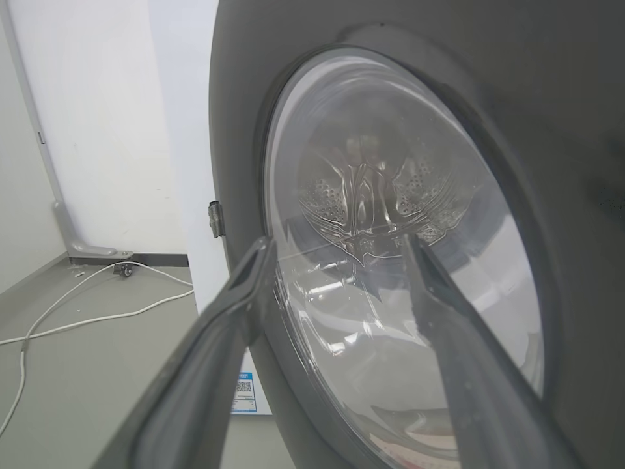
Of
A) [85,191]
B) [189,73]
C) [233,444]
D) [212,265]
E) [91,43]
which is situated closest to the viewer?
[189,73]

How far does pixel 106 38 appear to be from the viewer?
874 millimetres

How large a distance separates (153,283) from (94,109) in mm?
560

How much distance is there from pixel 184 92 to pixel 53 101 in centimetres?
85.9

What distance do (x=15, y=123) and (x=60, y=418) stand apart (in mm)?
802

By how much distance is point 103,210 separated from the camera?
111.4 cm

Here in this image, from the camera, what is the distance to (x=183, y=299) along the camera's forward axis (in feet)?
3.379

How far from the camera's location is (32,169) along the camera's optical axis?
1.002 m

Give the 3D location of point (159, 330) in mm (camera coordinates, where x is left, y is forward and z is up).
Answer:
(414, 912, -261)

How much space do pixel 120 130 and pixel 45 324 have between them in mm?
590

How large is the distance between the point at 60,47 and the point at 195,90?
82.4 centimetres

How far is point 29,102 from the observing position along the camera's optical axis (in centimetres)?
95.8

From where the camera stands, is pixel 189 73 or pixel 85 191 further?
pixel 85 191

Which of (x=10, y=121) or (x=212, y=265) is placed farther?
(x=10, y=121)

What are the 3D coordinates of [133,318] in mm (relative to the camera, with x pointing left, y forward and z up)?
(507, 957, -239)

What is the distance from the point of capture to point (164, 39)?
37.0cm

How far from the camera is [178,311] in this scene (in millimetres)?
985

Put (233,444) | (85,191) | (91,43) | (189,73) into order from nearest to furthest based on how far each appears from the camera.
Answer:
(189,73), (233,444), (91,43), (85,191)

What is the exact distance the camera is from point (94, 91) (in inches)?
37.08

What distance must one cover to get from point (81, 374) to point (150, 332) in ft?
0.553

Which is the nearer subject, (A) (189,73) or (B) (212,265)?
(A) (189,73)

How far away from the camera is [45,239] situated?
1070mm

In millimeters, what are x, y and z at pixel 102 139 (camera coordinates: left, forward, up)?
(632, 1004, 289)
